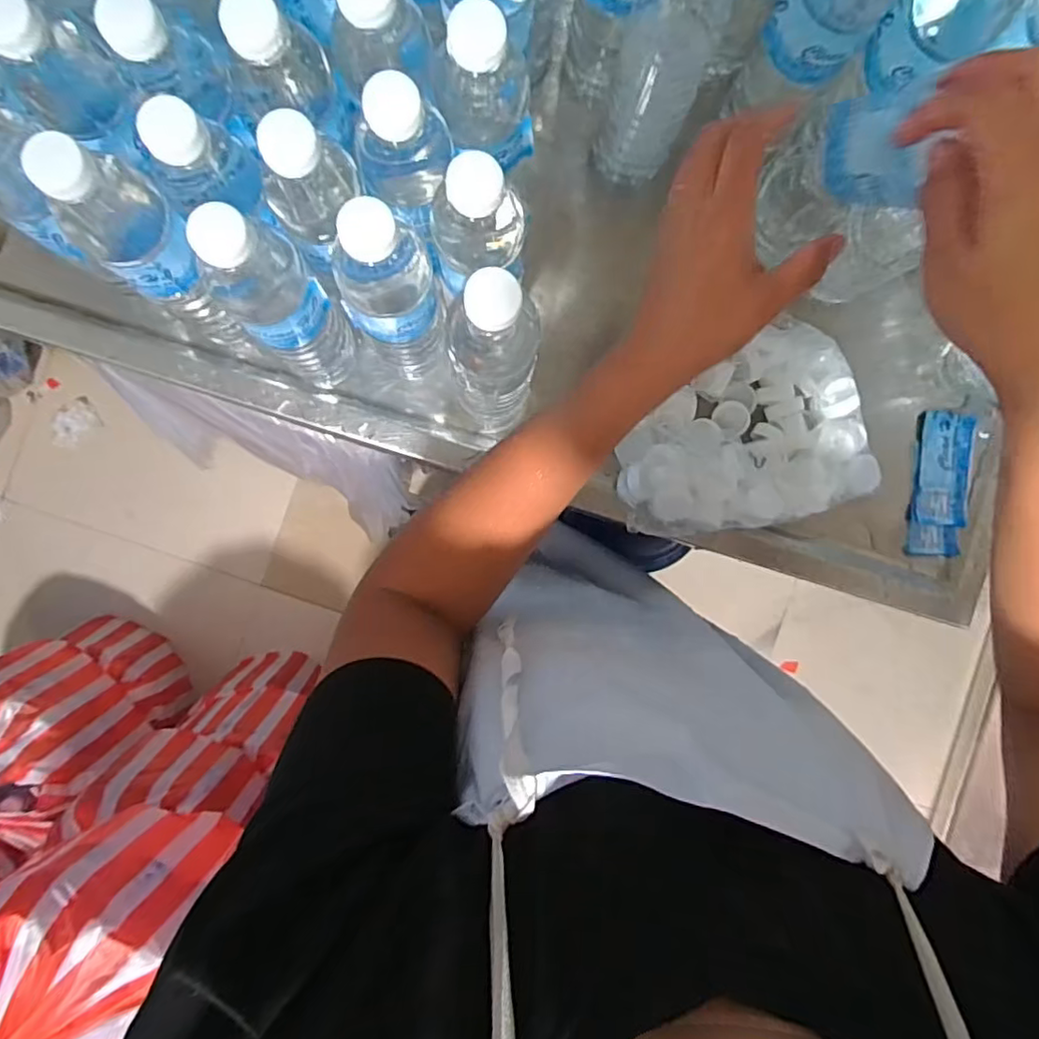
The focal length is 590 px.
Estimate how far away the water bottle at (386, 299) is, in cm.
41.4
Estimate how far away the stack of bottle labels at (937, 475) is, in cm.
53.0
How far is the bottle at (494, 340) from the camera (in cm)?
41.9
